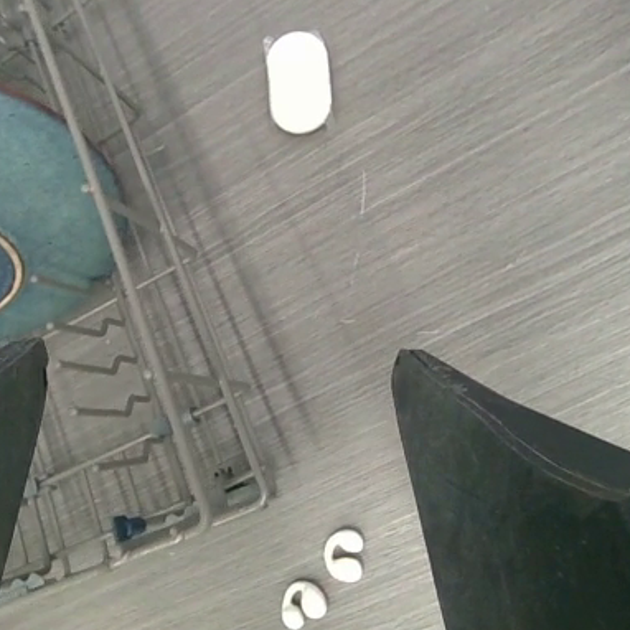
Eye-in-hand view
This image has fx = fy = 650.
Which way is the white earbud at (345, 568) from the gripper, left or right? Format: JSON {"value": "right"}
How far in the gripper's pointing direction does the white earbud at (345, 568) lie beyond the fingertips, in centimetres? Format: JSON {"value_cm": 3.0}
